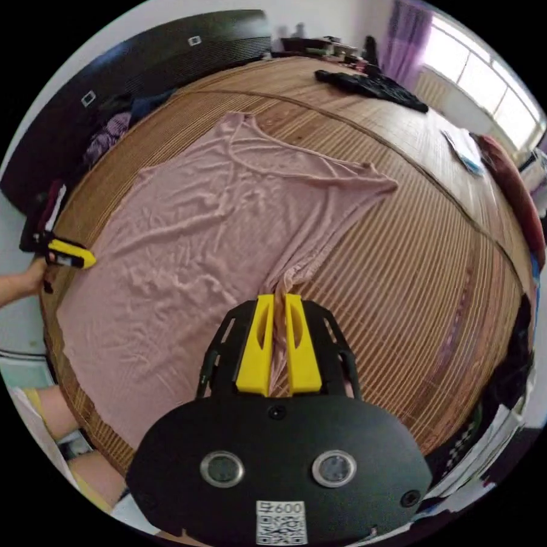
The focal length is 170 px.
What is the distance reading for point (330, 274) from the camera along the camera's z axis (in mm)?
275

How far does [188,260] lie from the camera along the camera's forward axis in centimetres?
28.6

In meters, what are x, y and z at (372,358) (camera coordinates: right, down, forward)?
(0.169, 0.146, 0.242)

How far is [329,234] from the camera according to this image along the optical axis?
28.9 centimetres

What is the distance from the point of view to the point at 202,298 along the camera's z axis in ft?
0.909

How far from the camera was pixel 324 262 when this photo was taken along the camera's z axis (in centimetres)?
27.9

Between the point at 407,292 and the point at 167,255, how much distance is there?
45.8 centimetres

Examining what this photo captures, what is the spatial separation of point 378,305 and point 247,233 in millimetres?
264

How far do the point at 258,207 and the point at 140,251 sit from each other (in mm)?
266

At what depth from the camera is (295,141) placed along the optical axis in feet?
1.139

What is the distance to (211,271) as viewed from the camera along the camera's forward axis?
284 millimetres

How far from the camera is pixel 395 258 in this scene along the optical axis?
273 millimetres

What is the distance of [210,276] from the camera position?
0.926ft

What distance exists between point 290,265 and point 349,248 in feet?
0.365

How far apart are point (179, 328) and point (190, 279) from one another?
0.299 feet

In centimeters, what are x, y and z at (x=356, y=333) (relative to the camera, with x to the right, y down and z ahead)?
(13.9, 9.9, 25.3)

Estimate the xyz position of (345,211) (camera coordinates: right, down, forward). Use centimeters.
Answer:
(13.8, -11.9, 29.7)

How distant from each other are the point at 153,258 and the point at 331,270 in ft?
1.112
